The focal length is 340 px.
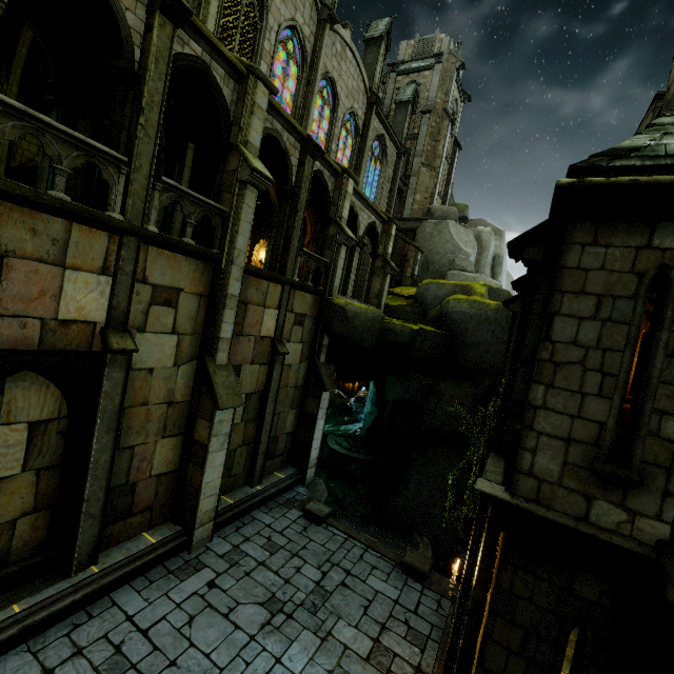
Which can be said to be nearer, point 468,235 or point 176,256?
point 176,256

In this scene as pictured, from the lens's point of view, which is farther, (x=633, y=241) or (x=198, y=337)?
(x=198, y=337)

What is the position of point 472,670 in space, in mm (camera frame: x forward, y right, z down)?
(5566, 2235, 5506)

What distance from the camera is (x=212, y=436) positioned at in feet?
32.1

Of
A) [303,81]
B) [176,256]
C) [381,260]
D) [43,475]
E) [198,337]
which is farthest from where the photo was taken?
[381,260]

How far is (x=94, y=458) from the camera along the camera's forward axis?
776 centimetres

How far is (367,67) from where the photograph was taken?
21.5m

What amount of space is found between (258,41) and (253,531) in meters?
18.8

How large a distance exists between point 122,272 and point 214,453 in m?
5.58

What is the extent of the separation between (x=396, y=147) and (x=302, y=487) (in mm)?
25240

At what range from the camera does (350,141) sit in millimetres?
21703

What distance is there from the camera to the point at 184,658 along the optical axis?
23.1ft

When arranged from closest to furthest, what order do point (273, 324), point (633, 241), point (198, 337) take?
point (633, 241), point (198, 337), point (273, 324)

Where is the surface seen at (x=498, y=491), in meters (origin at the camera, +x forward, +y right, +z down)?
(4.76, 2.28, 2.18)

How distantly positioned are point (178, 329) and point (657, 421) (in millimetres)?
9876

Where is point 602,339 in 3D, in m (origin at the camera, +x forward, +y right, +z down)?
(4.24, 3.35, 0.03)

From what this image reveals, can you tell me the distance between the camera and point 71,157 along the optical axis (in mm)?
6574

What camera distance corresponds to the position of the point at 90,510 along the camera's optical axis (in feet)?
25.9

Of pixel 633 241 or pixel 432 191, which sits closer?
pixel 633 241

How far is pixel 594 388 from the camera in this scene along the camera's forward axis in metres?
4.26

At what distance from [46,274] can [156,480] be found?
6.18 metres

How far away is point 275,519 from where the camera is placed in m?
12.3

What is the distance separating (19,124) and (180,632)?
421 inches
